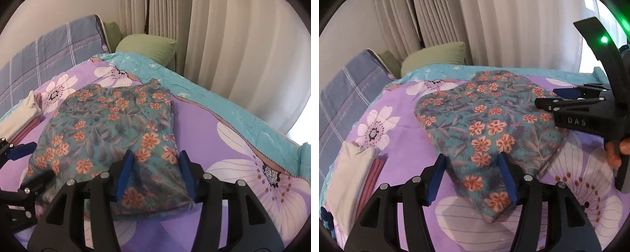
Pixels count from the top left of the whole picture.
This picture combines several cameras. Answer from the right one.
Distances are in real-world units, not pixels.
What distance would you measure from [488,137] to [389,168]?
0.577 ft

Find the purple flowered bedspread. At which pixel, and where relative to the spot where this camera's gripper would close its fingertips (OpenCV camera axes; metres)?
(400, 154), offset (-0.129, 0.017, 0.050)

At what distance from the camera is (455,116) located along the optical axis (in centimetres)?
18.1

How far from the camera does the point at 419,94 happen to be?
346 mm

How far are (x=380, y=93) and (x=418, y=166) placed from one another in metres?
0.693

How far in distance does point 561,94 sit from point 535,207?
0.201m

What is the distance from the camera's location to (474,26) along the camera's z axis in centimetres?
53.0

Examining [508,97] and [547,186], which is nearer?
[547,186]

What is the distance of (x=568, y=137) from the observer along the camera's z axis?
0.417ft

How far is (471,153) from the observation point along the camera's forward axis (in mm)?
128

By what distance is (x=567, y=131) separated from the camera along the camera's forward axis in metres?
0.126

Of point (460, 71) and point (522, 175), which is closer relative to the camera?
point (522, 175)

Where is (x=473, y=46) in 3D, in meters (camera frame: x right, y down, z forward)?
(-0.001, -0.504, 0.634)

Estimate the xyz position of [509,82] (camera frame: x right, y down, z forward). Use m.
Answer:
(0.077, -0.094, 0.236)

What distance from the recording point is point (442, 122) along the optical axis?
0.583 ft

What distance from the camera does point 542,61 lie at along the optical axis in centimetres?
52.4

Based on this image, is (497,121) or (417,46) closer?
(497,121)

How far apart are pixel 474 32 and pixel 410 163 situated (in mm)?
750
